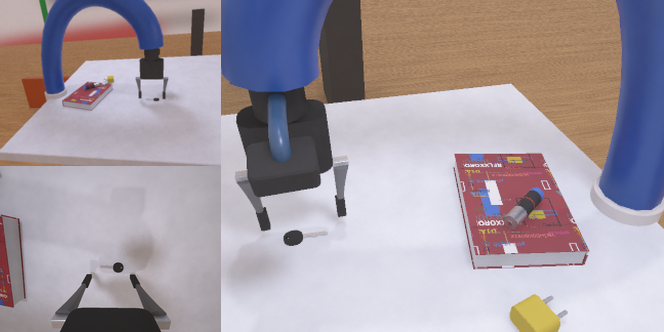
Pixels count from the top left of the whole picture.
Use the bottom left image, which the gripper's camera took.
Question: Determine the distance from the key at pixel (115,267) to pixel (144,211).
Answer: Around 4.4 inches

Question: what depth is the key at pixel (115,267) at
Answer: Around 6.0 inches

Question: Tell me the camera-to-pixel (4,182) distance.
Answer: Around 4.9 inches

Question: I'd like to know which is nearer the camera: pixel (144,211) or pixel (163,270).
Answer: Pixel (144,211)

